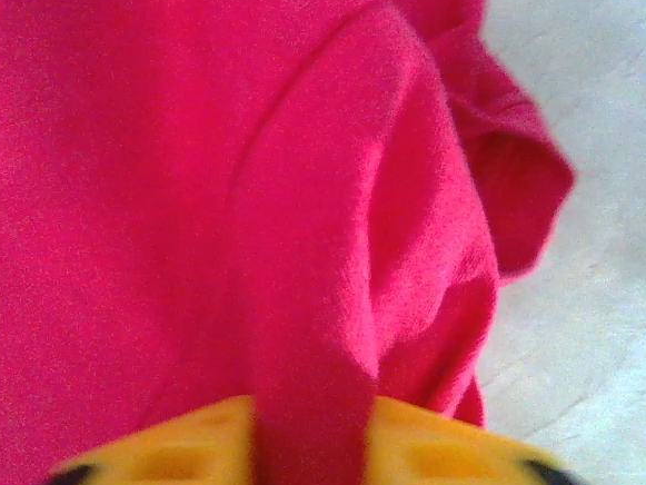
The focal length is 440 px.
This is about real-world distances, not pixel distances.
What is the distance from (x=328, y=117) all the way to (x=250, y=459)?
7.5 centimetres

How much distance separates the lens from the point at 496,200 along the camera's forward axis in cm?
13.2

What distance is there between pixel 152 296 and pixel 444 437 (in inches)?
3.24

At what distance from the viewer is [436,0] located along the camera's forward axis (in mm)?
126

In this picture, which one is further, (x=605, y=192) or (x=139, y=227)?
(x=605, y=192)

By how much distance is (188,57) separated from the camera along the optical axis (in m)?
0.11

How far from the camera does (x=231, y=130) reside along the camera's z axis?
0.11 meters

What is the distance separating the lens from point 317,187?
0.325 feet

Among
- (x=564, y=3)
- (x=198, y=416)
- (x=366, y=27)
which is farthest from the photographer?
(x=564, y=3)

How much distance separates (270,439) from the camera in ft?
0.27

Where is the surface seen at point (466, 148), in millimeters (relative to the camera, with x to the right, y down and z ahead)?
(42, -27, 129)

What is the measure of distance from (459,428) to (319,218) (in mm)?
49

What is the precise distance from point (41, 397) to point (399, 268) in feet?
0.34

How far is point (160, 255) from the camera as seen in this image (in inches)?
4.60

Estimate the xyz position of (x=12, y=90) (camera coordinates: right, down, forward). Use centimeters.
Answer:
(-8.0, -3.9, 10.9)

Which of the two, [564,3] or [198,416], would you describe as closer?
[198,416]

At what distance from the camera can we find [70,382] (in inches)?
4.53

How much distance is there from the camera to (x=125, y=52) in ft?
0.37

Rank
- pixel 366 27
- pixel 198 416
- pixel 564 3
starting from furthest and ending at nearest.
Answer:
pixel 564 3
pixel 366 27
pixel 198 416

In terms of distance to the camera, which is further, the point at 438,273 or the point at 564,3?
the point at 564,3

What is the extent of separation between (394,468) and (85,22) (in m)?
0.12

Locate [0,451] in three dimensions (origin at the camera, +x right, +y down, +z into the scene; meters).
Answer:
(-0.088, 0.057, 0.113)

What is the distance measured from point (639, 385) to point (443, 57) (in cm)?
13.2
